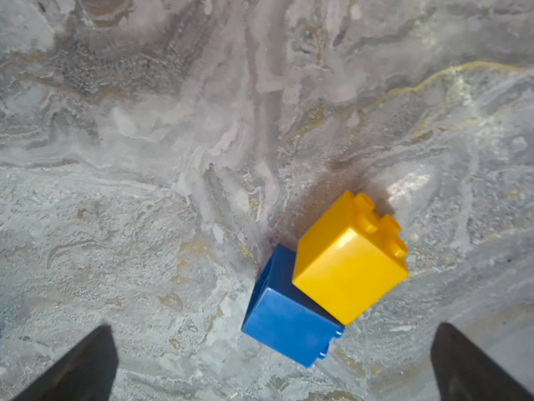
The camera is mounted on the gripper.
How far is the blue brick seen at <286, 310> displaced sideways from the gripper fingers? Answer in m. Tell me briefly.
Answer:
It's 0.008 m to the right.
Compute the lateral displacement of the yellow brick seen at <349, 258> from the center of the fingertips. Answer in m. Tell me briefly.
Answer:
I'd say 0.033 m to the right.
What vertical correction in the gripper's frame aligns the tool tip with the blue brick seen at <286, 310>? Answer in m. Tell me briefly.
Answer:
You'd move 0.037 m down.
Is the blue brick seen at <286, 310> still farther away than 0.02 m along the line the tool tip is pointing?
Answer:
yep
